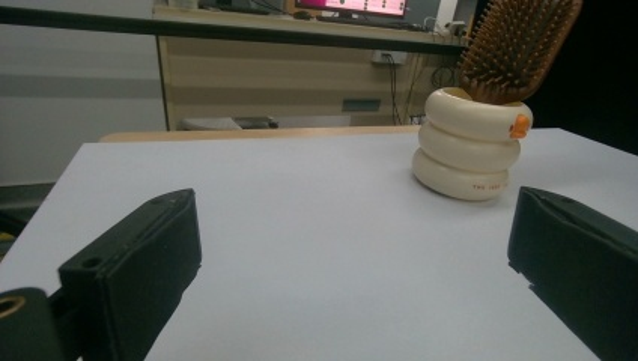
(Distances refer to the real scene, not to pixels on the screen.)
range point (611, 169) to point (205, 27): 1021 mm
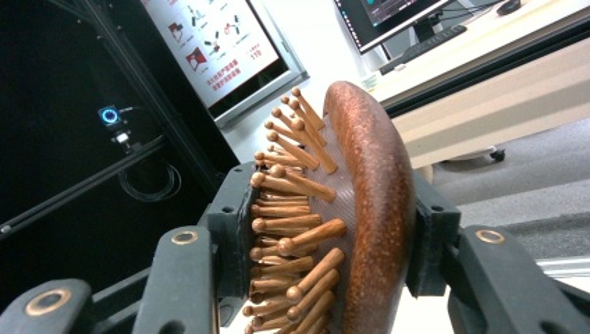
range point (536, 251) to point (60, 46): 1973 mm
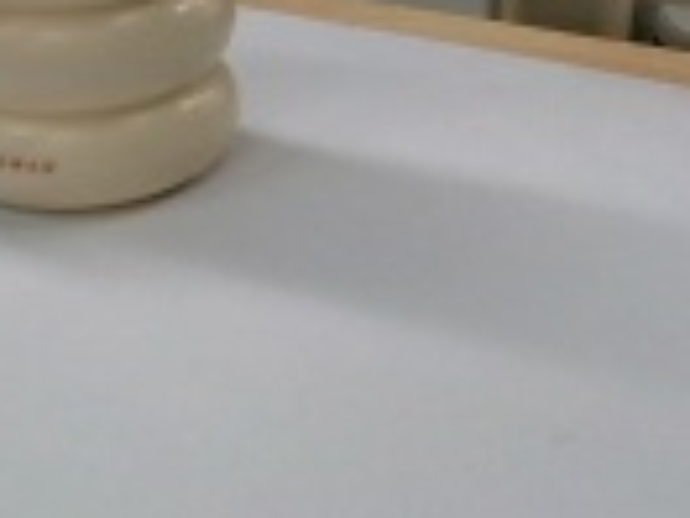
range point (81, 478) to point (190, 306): 71 mm
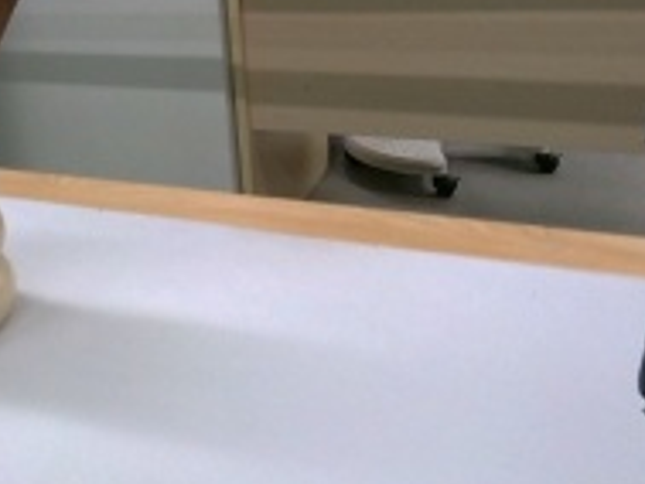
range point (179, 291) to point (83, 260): 79 mm
